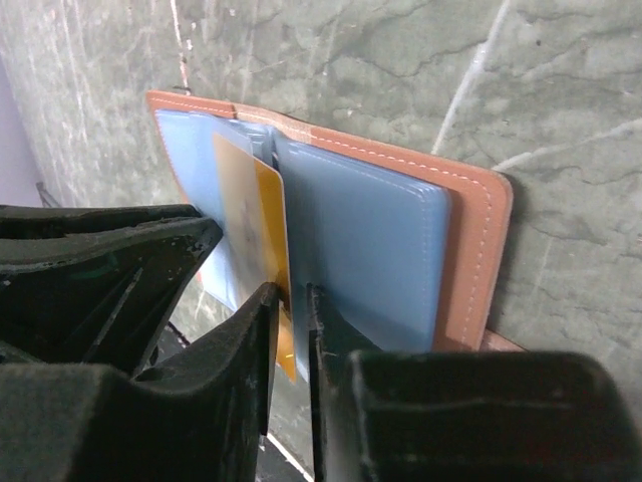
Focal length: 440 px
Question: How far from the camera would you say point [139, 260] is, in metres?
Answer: Its depth is about 0.160 metres.

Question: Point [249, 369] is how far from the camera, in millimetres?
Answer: It's roughly 88 millimetres from the lens.

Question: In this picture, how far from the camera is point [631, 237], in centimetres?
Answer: About 7.9 centimetres.

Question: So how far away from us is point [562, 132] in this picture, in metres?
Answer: It's 0.082 metres away.

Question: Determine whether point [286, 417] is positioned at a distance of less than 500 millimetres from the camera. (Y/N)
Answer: Y.

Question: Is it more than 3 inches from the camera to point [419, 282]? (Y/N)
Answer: Y.

